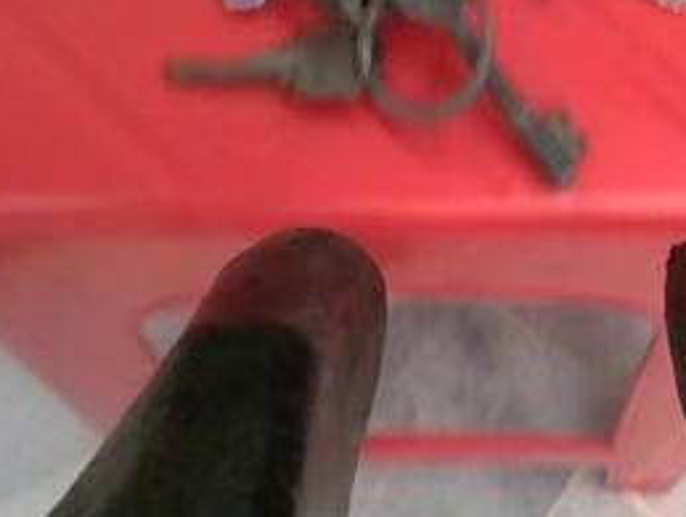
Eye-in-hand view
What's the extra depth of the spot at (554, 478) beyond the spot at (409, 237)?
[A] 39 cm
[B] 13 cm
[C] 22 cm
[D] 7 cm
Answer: A
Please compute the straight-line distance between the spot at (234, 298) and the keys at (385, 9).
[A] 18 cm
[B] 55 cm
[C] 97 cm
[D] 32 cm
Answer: A
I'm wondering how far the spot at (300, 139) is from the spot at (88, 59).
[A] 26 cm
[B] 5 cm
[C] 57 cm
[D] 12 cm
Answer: B
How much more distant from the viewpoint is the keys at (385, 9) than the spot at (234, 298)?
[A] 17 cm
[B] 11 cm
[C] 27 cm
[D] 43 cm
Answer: A
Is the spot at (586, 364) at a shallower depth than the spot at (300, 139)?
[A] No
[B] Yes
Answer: A
